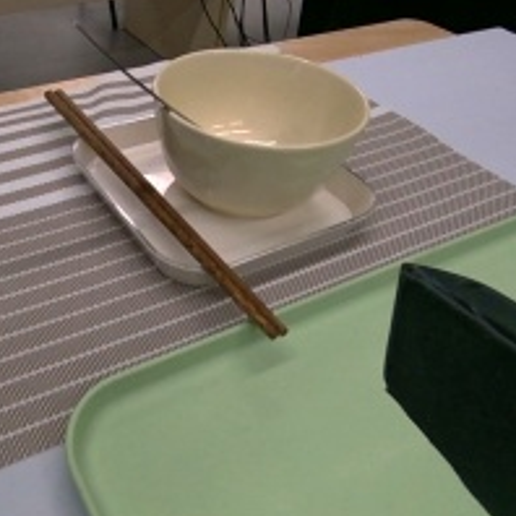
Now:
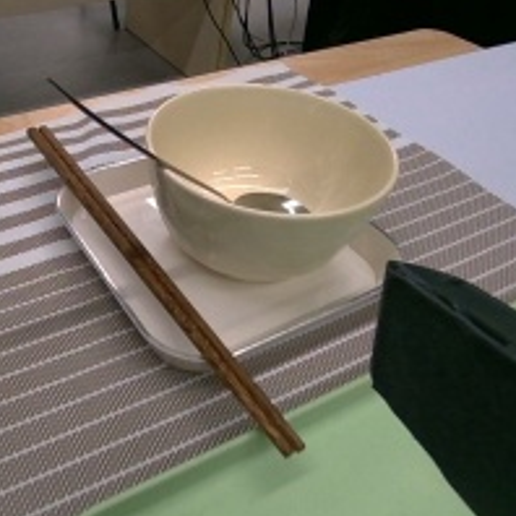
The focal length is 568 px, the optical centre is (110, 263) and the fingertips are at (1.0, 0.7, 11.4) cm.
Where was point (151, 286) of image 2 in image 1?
[157, 214]
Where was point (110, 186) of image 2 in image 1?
[119, 141]
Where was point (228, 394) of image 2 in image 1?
[224, 303]
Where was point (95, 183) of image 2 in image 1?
[107, 135]
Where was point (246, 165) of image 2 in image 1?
[239, 120]
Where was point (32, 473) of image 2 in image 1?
[58, 359]
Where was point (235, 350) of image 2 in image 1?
[231, 263]
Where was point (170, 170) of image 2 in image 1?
[175, 113]
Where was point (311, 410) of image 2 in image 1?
[295, 309]
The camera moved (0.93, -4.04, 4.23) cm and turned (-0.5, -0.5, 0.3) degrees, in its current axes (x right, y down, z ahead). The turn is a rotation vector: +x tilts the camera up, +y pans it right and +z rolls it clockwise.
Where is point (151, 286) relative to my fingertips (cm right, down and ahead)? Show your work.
Match in image 1: (157, 214)
Lens distortion: small
Without the rotation = (157, 214) rotated by (0.5, 0.5, -0.3) degrees = (162, 209)
Disparity in y = 209 - 286 = -77 px
Pixels from centre = 209 - 263 = -54 px
Depth = (focal length * move down - pixels from centre * move ahead) / disparity = (568 * (-4.04) - (-54) * 4.23) / (-77) = (-2294.72 - (-228.42)) / (-77) = -2066.3 / (-77) = 26.8 cm
Right of the camera = (x - centre x) * depth / focal length = (151 - 110) * 26.8 / 568 = 1.9 cm
Down from the camera = (y - centre y) * depth / focal length = (286 - 263) * 26.8 / 568 = 1.1 cm
From the fingertips = (right, down, depth) - fingertips = (1.9, 1.1, 26.8) - (1.0, 0.7, 11.4) = (0.9, 0.4, 15.4) cm
Would closing now pinch that exact spot? no
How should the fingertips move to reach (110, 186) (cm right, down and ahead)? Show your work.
Match in image 1: (119, 141)
Lens distortion: small
Without the rotation = (119, 141) rotated by (0.5, 0.5, -0.3) degrees = (123, 136)
Disparity in y = 136 - 186 = -50 px
Pixels from centre = 136 - 263 = -127 px
Depth = (focal length * move down - pixels from centre * move ahead) / disparity = (568 * (-4.04) - (-127) * 4.23) / (-50) = (-2294.72 - (-537.21)) / (-50) = -1757.51 / (-50) = 35.2 cm
Right of the camera = (x - centre x) * depth / focal length = (110 - 110) * 35.2 / 568 = 0.0 cm
Down from the camera = (y - centre y) * depth / focal length = (186 - 263) * 35.2 / 568 = -4.8 cm
From the fingertips = (right, down, depth) - fingertips = (0.0, -4.8, 35.2) - (1.0, 0.7, 11.4) = (-1.0, -5.5, 23.8) cm
Would closing now pinch that exact spot? no
